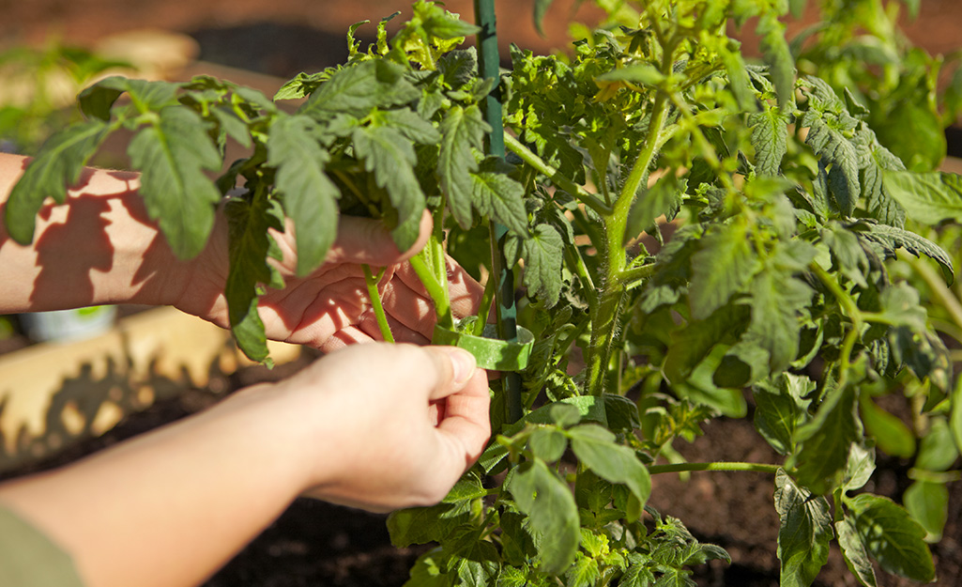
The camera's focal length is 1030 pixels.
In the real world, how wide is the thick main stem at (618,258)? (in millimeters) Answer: 12
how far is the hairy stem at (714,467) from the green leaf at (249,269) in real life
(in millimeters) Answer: 308
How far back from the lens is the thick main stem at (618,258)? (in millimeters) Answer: 587
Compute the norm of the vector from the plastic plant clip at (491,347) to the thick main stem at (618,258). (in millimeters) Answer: 90
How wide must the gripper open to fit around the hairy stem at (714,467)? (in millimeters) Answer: 4
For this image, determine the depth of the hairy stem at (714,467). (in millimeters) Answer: 629
